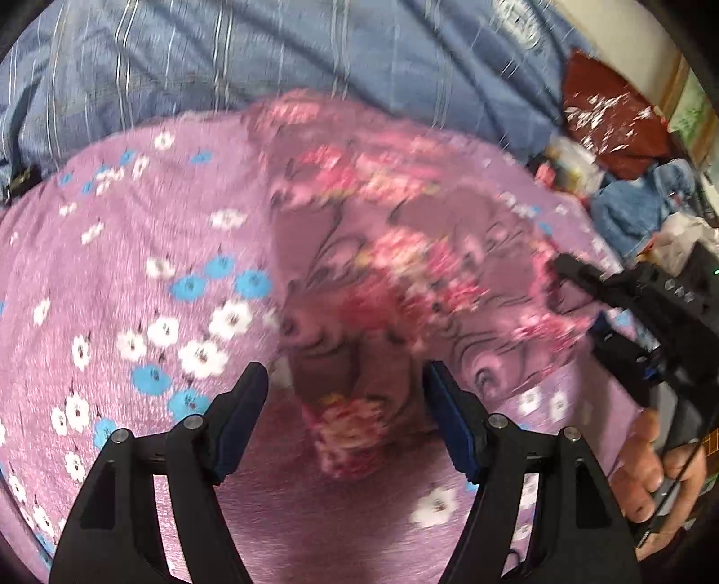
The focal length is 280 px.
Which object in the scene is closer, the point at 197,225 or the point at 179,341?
the point at 179,341

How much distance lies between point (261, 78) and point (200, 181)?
180 mm

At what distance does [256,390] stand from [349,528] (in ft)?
0.328

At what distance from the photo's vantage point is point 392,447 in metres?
0.140

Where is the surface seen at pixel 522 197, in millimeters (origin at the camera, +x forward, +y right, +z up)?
(318, 250, 139)

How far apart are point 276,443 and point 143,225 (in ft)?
0.635

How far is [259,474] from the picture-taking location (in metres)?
0.120

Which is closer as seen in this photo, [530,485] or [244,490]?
[244,490]

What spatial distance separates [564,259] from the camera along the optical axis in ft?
0.489

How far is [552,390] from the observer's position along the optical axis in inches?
7.17

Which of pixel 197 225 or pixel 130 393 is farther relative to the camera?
pixel 197 225

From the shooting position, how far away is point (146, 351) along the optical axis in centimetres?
13.5

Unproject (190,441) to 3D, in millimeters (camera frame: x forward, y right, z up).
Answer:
(61, -44, -41)

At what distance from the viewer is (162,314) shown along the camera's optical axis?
5.88 inches

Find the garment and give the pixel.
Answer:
(405, 279)

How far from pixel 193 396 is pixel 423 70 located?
1.491 ft

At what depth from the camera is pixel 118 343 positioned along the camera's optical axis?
131 mm

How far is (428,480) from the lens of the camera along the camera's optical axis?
0.438 ft
